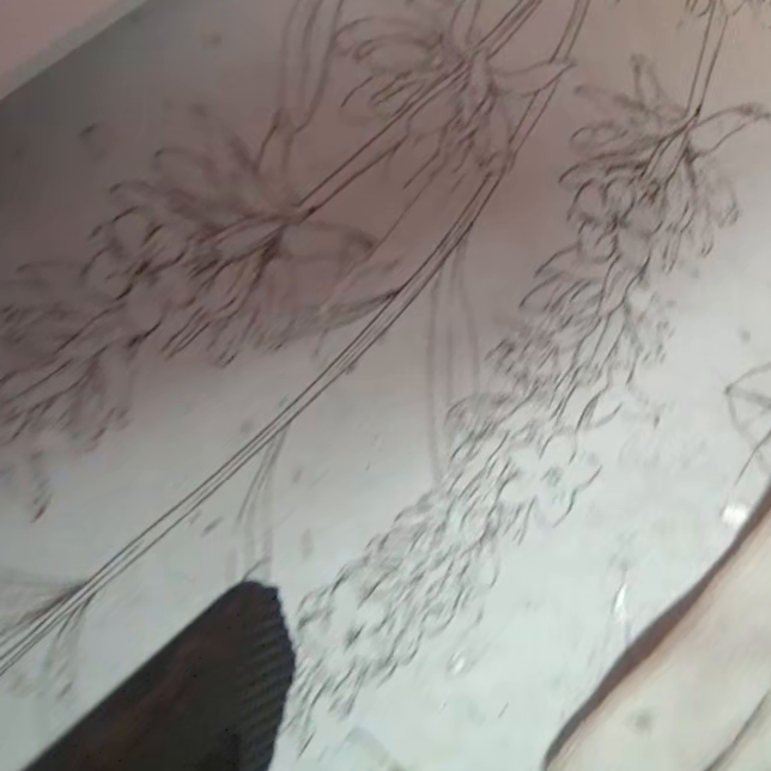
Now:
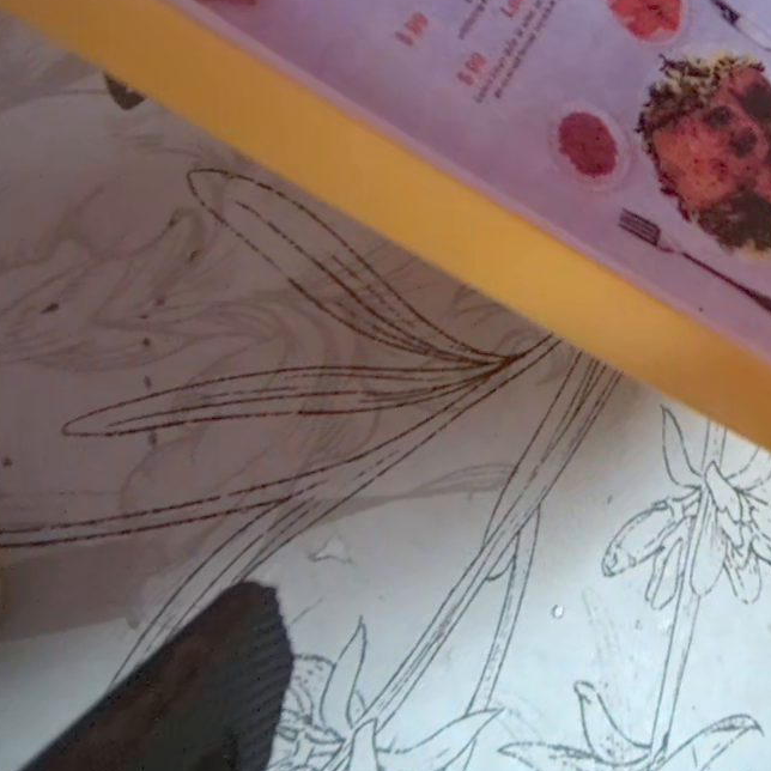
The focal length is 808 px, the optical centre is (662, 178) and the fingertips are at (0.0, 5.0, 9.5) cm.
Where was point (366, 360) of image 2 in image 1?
out of view
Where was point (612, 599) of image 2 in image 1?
[661, 2]
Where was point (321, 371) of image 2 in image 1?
out of view
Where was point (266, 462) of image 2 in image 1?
out of view
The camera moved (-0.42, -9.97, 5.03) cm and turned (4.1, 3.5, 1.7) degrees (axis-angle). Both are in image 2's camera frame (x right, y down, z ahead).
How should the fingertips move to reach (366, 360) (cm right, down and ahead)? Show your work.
In image 1: out of view, so can't triangulate
Estimated depth ~ 14.3 cm
Right of the camera ~ -5.2 cm
Down from the camera ~ 3.0 cm
From the fingertips = (right, down, depth) - fingertips = (-5.2, 3.0, 14.3) - (0.0, 5.0, 9.5) = (-5.2, -2.0, 4.8) cm
Would the fingertips close on that exact spot? no
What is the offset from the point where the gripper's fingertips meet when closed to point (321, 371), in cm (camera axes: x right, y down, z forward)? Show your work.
In image 1: out of view, so can't triangulate
Estimated depth ~ 14.1 cm
Right of the camera ~ -5.9 cm
Down from the camera ~ 3.2 cm
From the fingertips = (right, down, depth) - fingertips = (-5.9, 3.2, 14.1) - (0.0, 5.0, 9.5) = (-5.9, -1.8, 4.6) cm
Would the fingertips close on that exact spot? no
